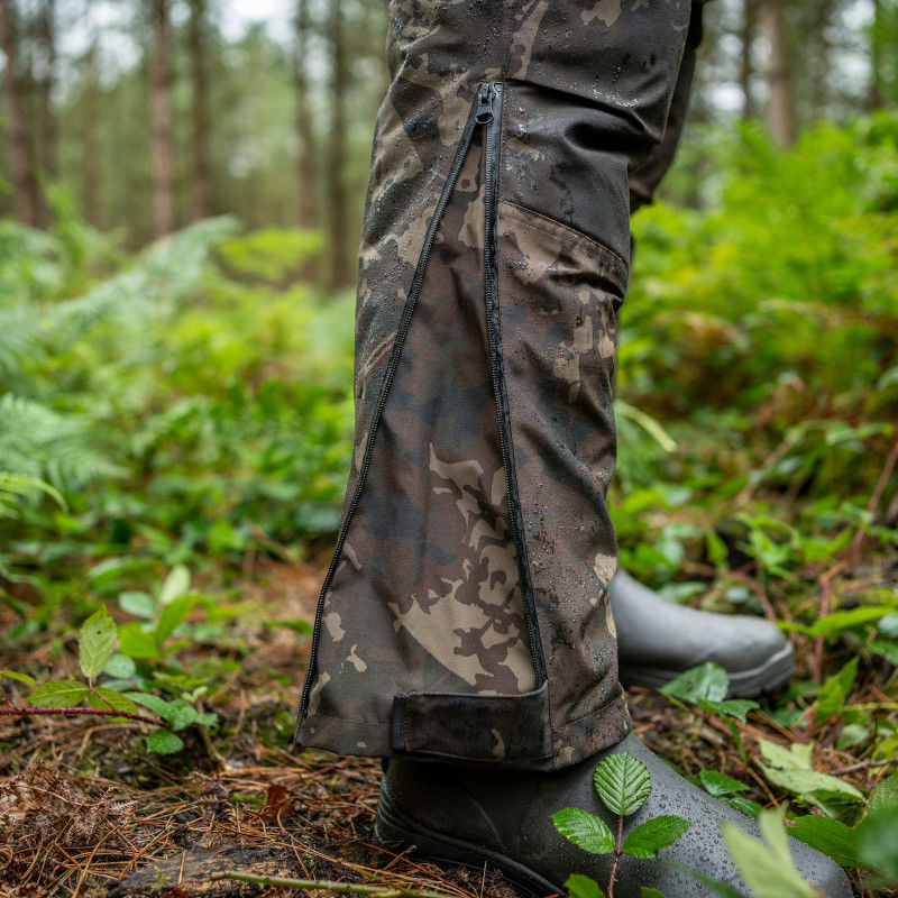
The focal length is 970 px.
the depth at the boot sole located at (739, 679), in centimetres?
72 centimetres
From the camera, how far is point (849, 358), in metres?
1.11 metres
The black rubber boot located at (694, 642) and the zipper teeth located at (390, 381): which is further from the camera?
The black rubber boot
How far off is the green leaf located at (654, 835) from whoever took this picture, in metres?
0.53 metres
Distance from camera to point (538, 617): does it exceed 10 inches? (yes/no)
Yes
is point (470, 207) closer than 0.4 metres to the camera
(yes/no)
No
